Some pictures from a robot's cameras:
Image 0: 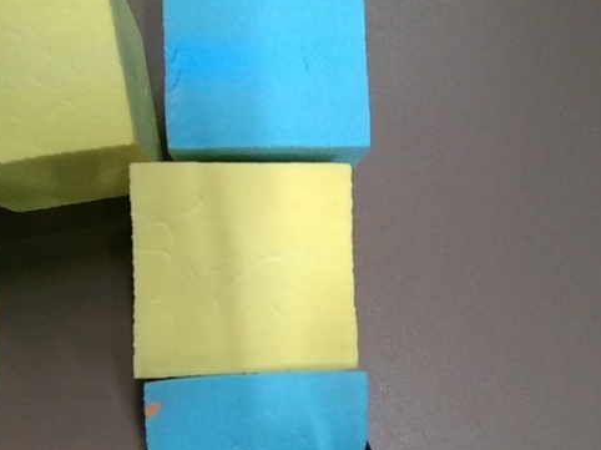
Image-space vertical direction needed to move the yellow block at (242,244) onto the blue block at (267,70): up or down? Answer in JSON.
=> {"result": "up"}
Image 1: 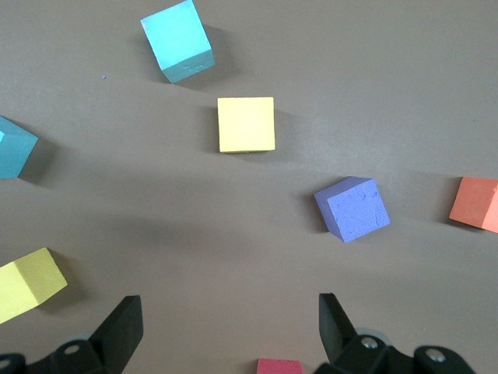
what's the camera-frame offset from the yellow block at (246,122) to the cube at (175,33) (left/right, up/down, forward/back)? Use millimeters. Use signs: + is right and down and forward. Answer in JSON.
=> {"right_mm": -78, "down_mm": -98, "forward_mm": -10}
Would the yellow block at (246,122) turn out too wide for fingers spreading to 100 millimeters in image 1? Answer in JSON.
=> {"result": false}
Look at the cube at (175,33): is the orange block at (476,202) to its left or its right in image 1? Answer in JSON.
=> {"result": "right"}
